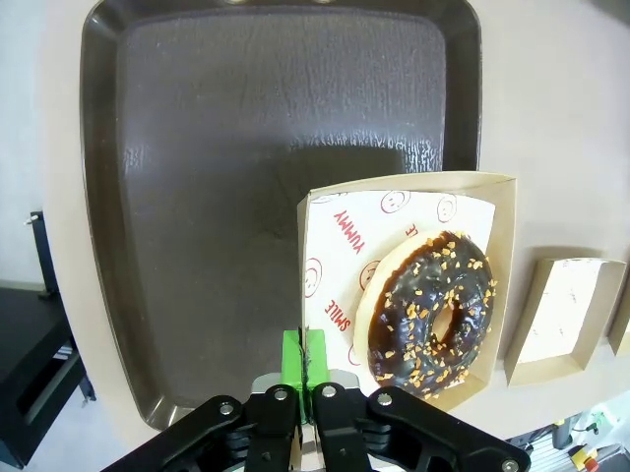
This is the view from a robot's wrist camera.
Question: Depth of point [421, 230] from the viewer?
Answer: Approx. 16.7 centimeters.

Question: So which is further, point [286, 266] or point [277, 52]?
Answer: Point [286, 266].

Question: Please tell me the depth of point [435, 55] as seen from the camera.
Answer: Approx. 23.4 centimeters.

